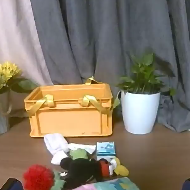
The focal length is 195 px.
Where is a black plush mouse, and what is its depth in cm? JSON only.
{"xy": [83, 171], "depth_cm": 44.8}
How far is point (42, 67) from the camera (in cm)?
78.3
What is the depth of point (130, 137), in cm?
66.6
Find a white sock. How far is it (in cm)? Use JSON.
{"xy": [57, 144], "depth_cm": 55.9}
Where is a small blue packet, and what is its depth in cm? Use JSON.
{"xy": [106, 150], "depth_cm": 54.6}
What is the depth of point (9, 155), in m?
0.56
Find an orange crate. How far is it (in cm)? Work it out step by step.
Pixel: (70, 110)
Edges: (26, 110), (113, 109)
Span in pixels = sqrt((113 - 26)^2 + (110 - 109)^2) = 87 px
True span ≈ 28.5 cm
Distance = focal length * true span / span in pixels = 195 * 28.5 / 87 = 63.9 cm
